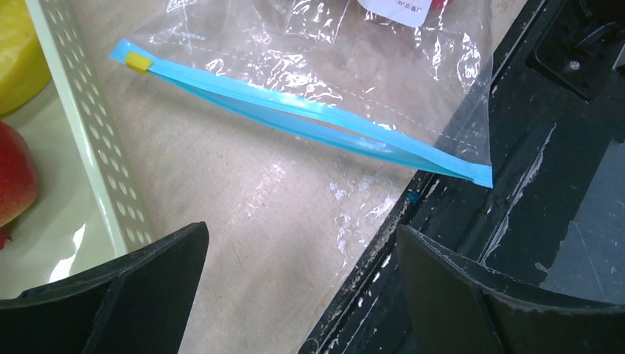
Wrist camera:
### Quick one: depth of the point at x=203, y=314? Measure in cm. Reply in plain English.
Around 20.7 centimeters.

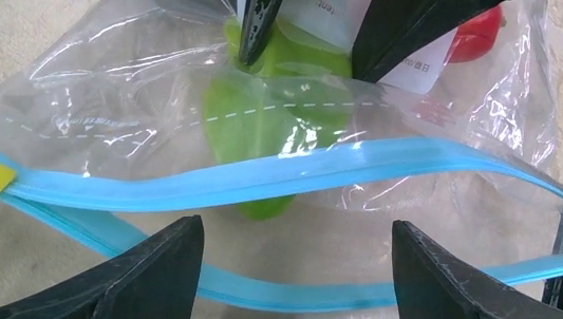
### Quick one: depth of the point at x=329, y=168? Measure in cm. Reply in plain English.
Around 12.1 centimeters.

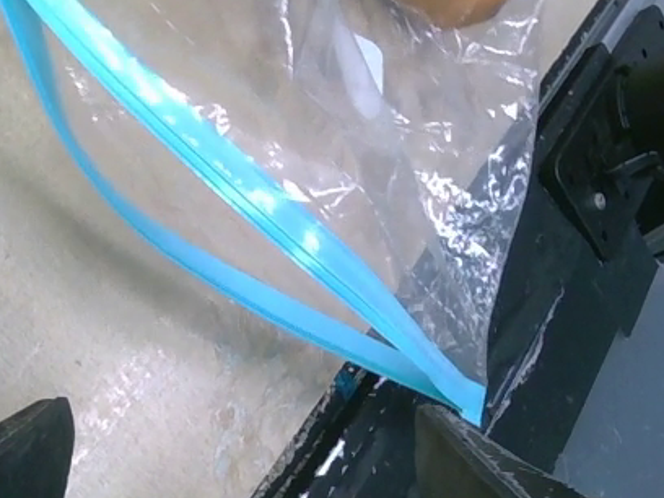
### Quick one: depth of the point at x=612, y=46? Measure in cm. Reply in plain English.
Around 47.0 centimeters.

